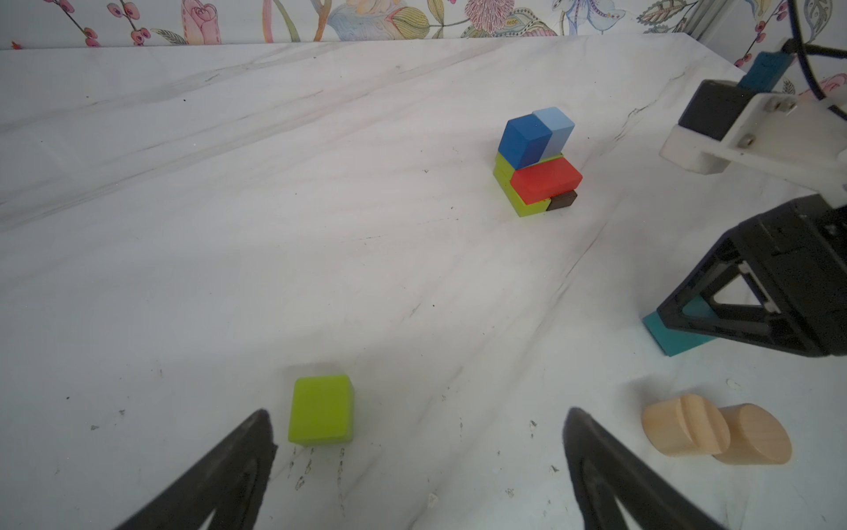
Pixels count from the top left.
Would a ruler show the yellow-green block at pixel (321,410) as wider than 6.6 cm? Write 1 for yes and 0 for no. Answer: 0
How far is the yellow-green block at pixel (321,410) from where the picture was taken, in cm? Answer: 16.1 cm
